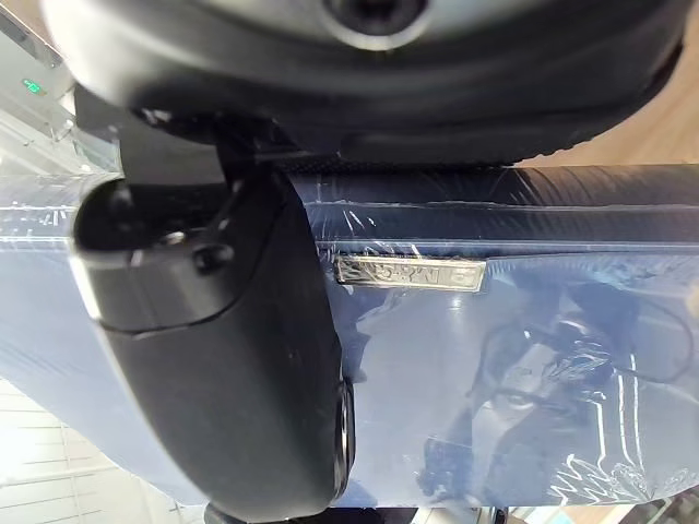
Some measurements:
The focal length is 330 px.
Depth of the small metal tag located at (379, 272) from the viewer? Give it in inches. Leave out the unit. 3.7
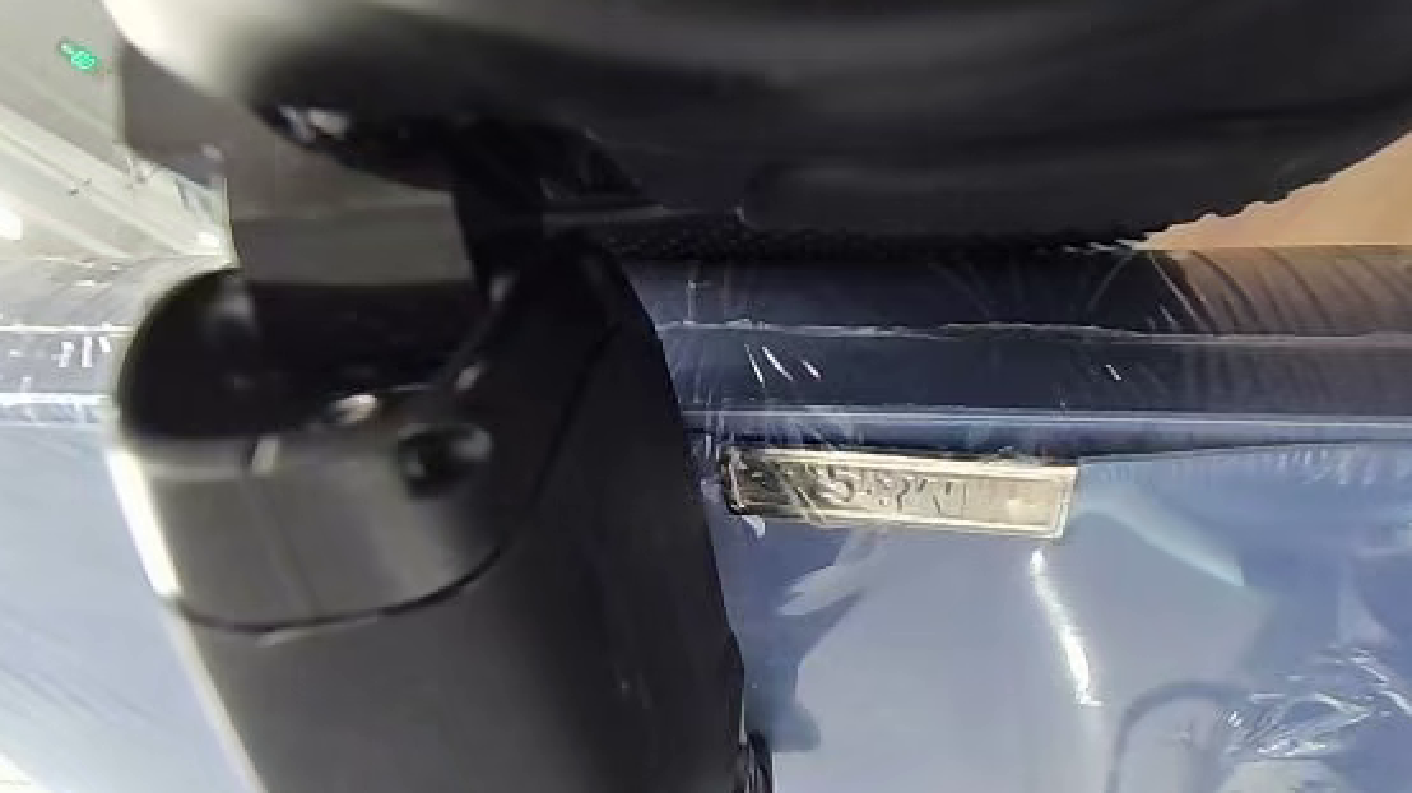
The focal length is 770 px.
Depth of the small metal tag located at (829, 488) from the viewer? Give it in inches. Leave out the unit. 3.5
